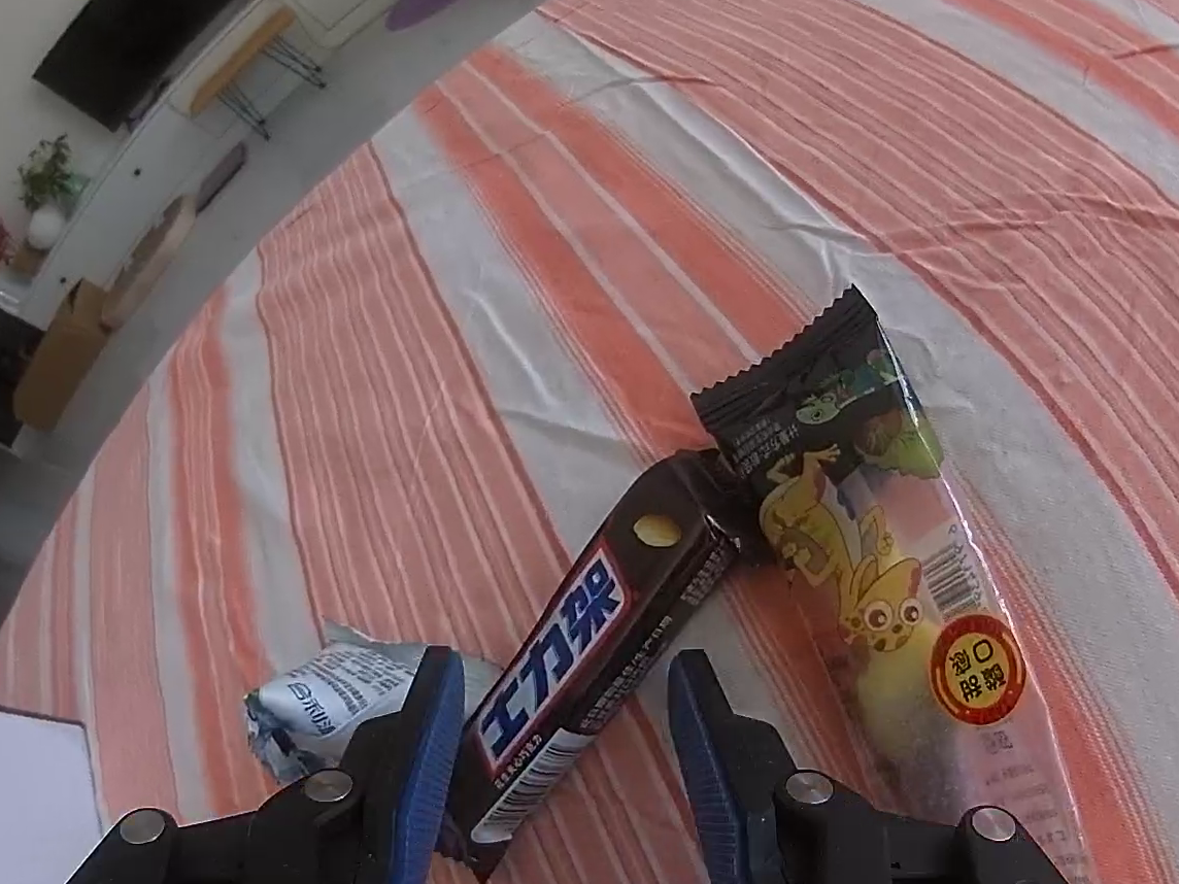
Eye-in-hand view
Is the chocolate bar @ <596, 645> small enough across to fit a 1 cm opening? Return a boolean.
false
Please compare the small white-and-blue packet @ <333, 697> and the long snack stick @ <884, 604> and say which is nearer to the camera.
The long snack stick is nearer the lens.
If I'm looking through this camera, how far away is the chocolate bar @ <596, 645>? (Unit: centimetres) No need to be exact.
The camera is 12 cm from the chocolate bar @ <596, 645>.
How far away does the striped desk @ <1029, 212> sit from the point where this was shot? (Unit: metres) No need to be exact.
About 0.11 m from the camera.
